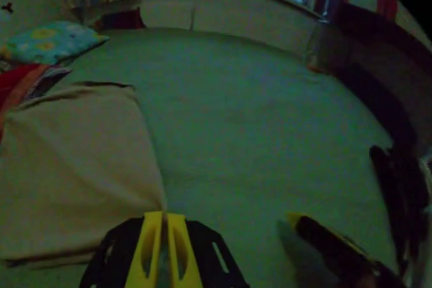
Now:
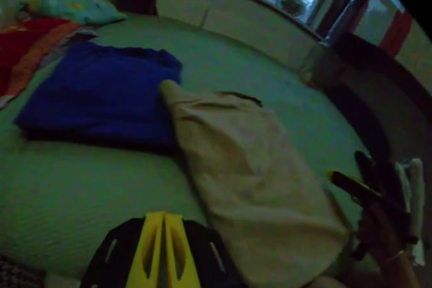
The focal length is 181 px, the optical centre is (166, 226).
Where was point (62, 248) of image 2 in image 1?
out of view
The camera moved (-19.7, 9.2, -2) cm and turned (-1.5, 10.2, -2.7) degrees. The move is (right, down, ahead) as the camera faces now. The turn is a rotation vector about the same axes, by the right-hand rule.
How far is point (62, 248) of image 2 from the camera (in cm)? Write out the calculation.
Same point in image 1: out of view, so can't triangulate
Depth ≈ 23.5 cm
